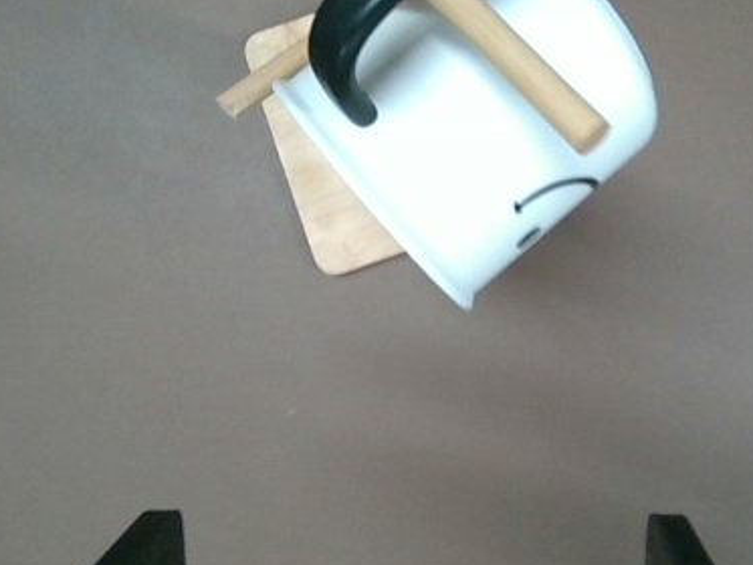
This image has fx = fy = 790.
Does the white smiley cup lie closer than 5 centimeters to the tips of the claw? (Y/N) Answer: N
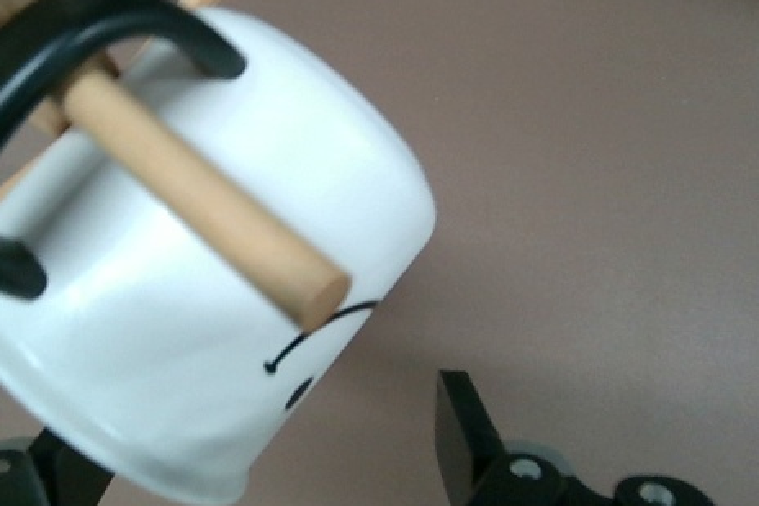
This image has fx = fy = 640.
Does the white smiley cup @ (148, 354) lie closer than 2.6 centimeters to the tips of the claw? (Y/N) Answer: N
